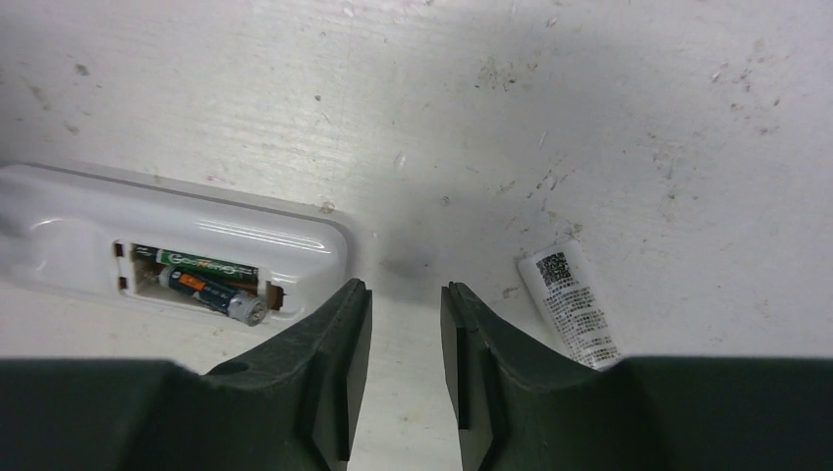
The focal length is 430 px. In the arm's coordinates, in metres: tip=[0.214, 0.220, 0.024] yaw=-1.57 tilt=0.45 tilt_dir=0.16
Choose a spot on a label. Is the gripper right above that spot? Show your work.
Label: pixel (553, 270)
Where the gripper would land: (409, 263)
Offset right in the picture: about 0.054 m
Offset up in the picture: about 0.000 m
Picture right, in the arm's axes = (cos(yaw), sin(yaw)) = (cos(-1.57), sin(-1.57)) = (0.001, -1.000)
Picture up, in the arm's axes = (-sin(yaw), cos(yaw)) = (1.000, 0.001)
Move = offset right * picture right + offset up * picture up = 0.054 * (0.001, -1.000) + 0.000 * (1.000, 0.001) = (0.000, -0.054) m
New position = tip + move = (0.214, 0.220) + (0.000, -0.054) = (0.214, 0.166) m
Distance to move = sqrt(0.000^2 + (-0.054)^2) = 0.054 m
Lined up (within 0.02 m)? 0.054 >= 0.02, so no
